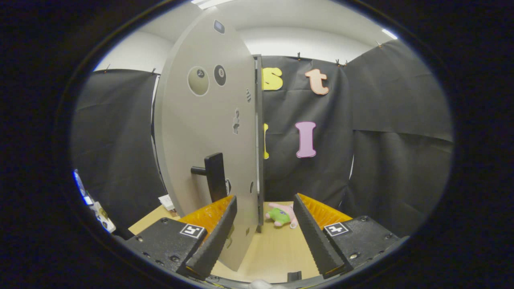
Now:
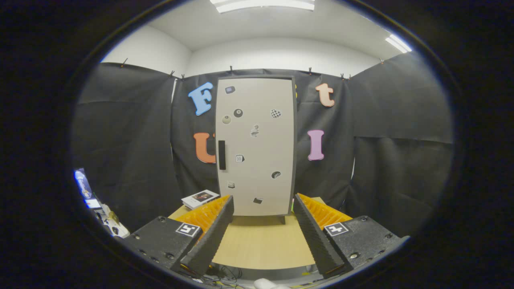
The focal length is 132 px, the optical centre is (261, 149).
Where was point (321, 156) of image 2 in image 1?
[312, 153]
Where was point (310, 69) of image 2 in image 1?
[298, 54]
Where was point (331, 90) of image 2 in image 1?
[324, 77]
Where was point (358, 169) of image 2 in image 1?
[357, 168]
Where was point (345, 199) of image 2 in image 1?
[342, 201]
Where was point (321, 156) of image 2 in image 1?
[312, 152]
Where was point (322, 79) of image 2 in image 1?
[313, 64]
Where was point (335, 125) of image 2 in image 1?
[330, 117]
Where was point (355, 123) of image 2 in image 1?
[354, 114]
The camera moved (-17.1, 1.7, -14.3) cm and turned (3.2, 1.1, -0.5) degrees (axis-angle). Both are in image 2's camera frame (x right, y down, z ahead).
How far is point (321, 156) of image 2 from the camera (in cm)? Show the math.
Match in image 1: (312, 152)
Lens distortion: too large to triangulate
Depth by eye ≈ 113.4 cm
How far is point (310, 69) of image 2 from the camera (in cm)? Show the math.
Match in image 1: (298, 54)
Lens distortion: too large to triangulate
Depth by eye ≈ 105.2 cm
